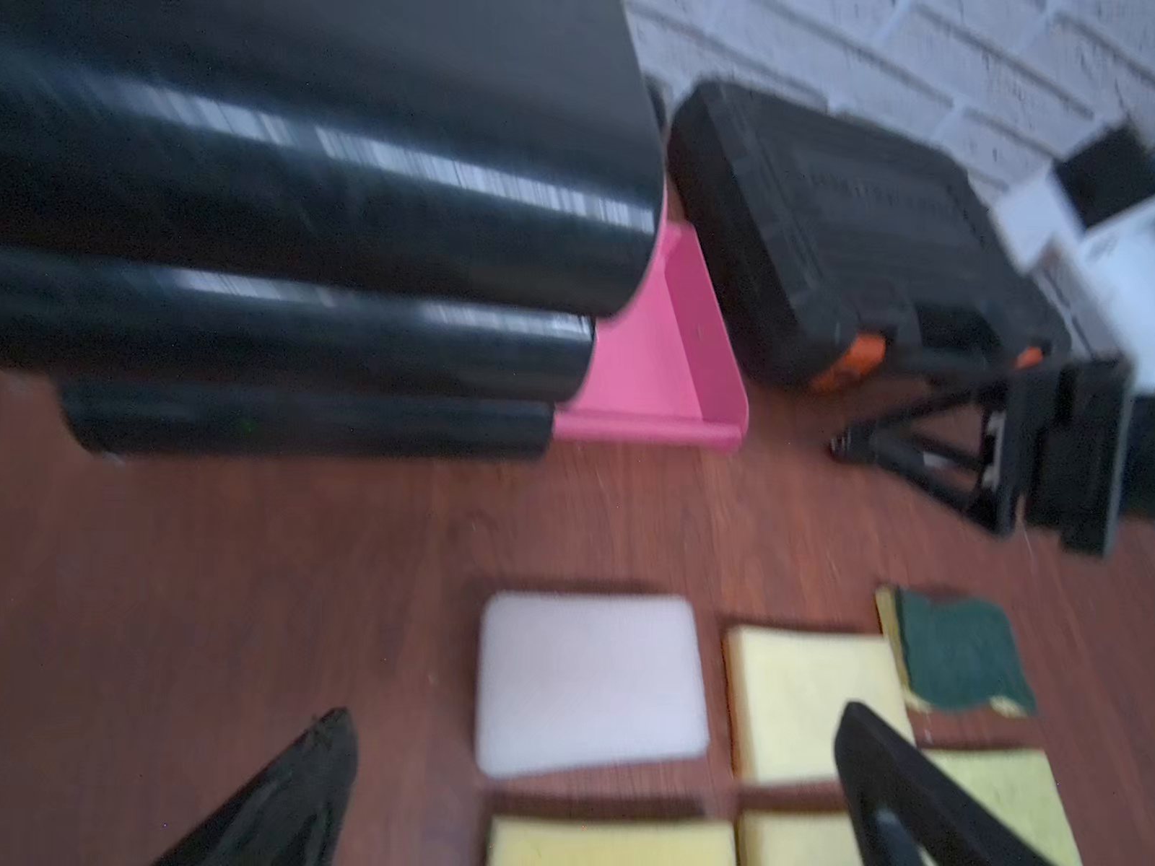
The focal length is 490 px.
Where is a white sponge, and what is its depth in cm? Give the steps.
Position in the image: (589, 690)
Edges: (478, 684), (702, 684)
Size in pixels = 702 - 478 = 224 px
True size ~ 11.2 cm
Depth = focal length * true size / size in pixels = 490 * 11.2 / 224 = 24.5 cm
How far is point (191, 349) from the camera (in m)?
0.154
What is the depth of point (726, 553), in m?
0.316
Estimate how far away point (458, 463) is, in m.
0.278
